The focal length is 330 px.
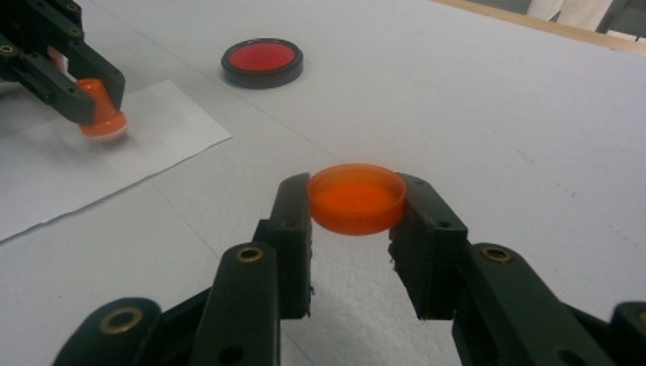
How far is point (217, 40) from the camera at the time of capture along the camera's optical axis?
13.11 inches

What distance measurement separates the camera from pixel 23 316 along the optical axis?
13.9 centimetres

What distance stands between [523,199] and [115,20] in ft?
1.429

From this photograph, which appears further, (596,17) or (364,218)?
(596,17)

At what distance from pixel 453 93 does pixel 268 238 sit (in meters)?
0.232

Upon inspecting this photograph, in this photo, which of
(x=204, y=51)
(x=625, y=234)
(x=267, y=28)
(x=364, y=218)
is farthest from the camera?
(x=267, y=28)

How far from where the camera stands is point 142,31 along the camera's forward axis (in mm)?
349

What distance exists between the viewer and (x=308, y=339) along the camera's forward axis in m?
0.131

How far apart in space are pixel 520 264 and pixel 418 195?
2.9 cm

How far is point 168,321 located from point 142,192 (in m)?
0.147

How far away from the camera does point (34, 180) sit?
0.642 feet

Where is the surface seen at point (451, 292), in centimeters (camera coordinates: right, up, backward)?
(2.9, -2.5, -7.4)

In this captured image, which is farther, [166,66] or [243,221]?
[166,66]

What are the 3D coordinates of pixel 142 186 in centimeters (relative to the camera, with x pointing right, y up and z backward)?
(-10.5, -0.2, -19.2)

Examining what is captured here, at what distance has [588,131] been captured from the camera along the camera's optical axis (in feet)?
0.734

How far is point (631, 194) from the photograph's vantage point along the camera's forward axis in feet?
0.601

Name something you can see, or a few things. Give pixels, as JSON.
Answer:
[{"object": "orange cap", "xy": [358, 197]}]

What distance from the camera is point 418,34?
33.8 cm
